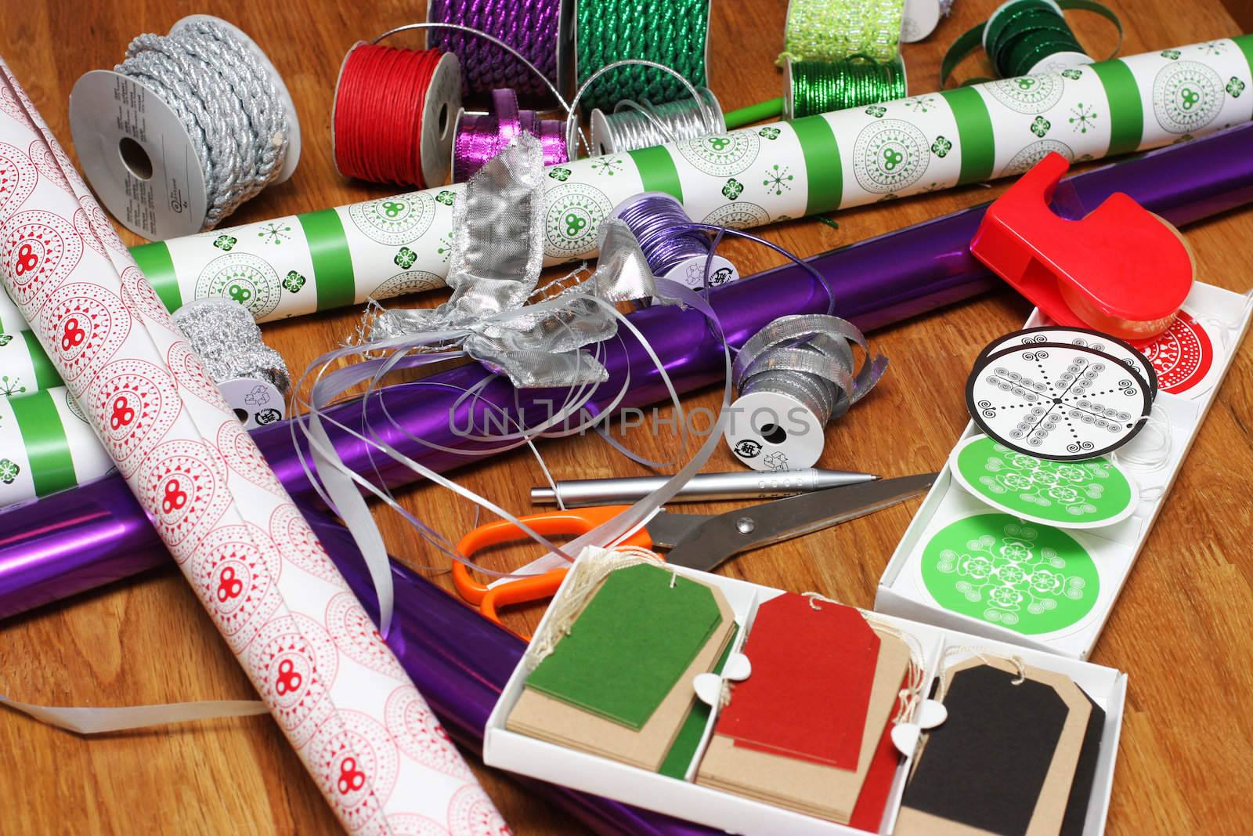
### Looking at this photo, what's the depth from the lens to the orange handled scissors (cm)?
68.1

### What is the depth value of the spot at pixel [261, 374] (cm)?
71.2

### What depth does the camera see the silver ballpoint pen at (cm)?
70.0

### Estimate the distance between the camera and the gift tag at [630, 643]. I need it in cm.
60.1

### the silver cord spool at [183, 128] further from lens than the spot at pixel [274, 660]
yes

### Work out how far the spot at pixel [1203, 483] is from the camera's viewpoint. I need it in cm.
72.0

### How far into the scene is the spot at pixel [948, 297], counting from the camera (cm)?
77.9

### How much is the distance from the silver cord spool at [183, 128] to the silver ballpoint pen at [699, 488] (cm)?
24.7

